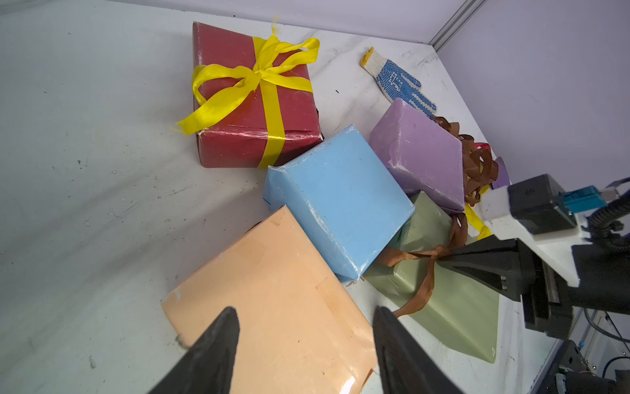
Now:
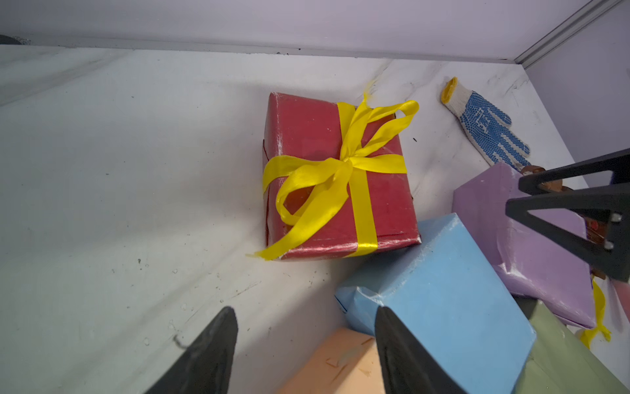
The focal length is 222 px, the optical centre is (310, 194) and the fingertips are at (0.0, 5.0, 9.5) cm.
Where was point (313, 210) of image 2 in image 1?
[221, 96]
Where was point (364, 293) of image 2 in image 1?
[272, 167]
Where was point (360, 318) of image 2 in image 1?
[276, 196]
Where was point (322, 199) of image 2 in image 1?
[232, 90]
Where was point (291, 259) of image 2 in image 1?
[219, 159]
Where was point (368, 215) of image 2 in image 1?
[277, 116]
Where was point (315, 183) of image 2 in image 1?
[225, 76]
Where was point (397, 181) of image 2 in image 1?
[303, 96]
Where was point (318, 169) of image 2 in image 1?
[229, 69]
